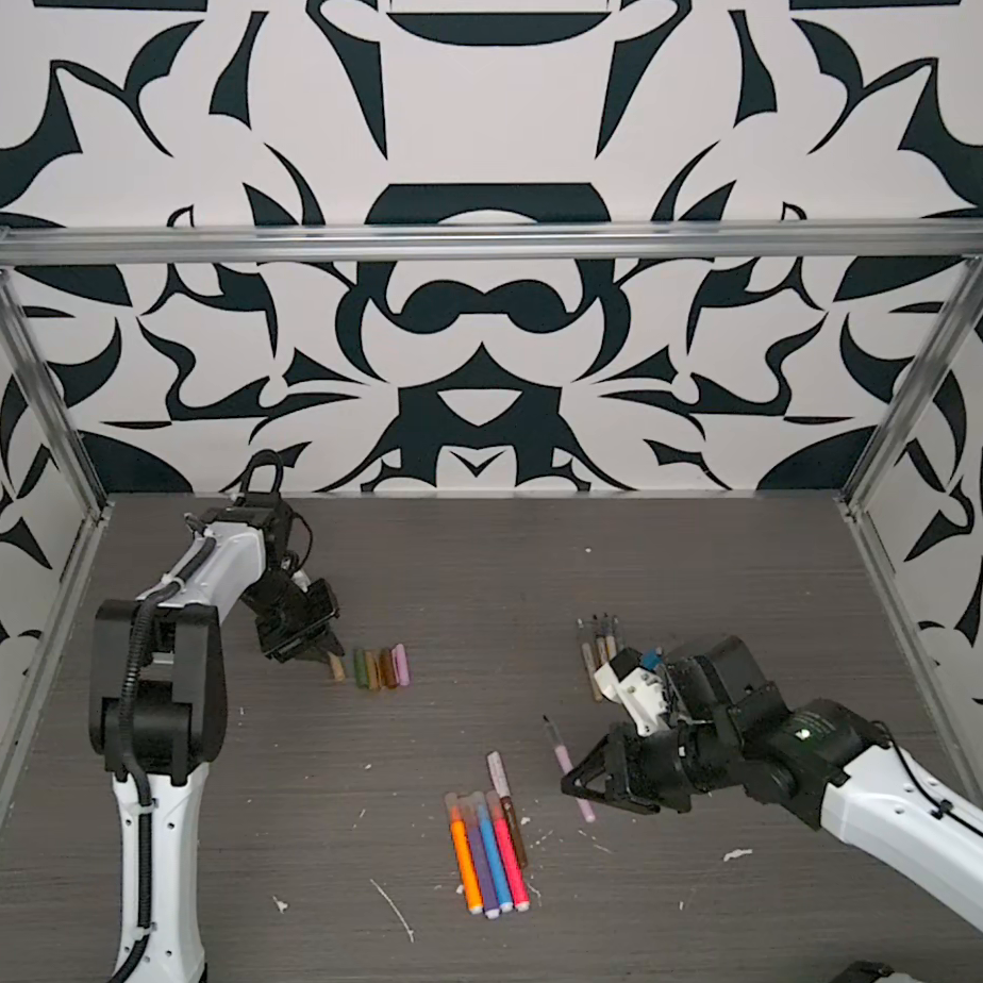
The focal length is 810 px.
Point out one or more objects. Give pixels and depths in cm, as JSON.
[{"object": "aluminium frame crossbar", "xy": [340, 242], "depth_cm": 97.2}]
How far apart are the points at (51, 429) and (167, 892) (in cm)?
75.6
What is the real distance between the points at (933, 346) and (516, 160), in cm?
60.7
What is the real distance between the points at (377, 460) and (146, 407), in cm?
33.7
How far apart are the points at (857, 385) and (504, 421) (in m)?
0.497
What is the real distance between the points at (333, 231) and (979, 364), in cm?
81.3
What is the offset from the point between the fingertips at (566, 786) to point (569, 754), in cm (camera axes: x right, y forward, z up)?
0.5, 1.4, 2.8
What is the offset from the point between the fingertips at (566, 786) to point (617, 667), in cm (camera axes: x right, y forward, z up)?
4.6, -1.2, 11.6
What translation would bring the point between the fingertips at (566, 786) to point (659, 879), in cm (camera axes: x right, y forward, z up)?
11.5, 9.7, -12.5
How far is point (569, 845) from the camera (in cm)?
89.7
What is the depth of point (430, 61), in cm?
81.7
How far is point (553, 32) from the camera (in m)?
0.806
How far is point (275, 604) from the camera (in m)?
0.900
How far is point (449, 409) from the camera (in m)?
1.155
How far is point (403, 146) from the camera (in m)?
0.882
